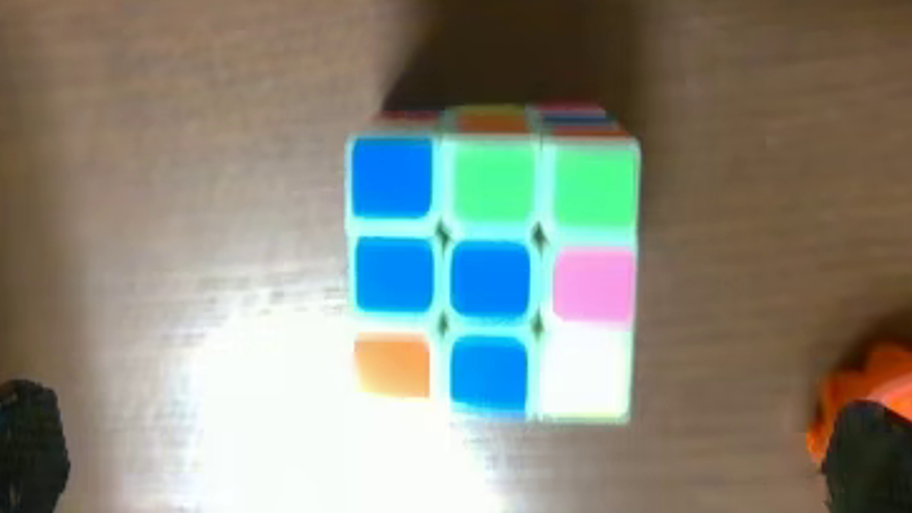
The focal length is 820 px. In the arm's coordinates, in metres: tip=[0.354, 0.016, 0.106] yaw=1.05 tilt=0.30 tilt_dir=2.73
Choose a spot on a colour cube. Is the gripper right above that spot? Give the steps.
Colour cube: pixel (491, 189)
Where the gripper would land: (449, 297)
Gap right in the picture: about 0.007 m
Gap up in the picture: about 0.021 m
Picture right, in the arm's axes = (cos(yaw), sin(yaw)) = (cos(1.05), sin(1.05)) = (0.498, 0.867)
Picture up, in the arm's axes = (-sin(yaw), cos(yaw)) = (-0.867, 0.498)
Move = gap right * picture right + gap up * picture up = 0.007 * (0.498, 0.867) + 0.021 * (-0.867, 0.498) = (-0.015, 0.017) m
Target = tip + move = (0.354, 0.016) + (-0.015, 0.017) = (0.339, 0.033) m
Length of the move = sqrt((-0.015)^2 + 0.017^2) = 0.023 m
Lined up (within 0.02 m)? 0.023 >= 0.02, so no
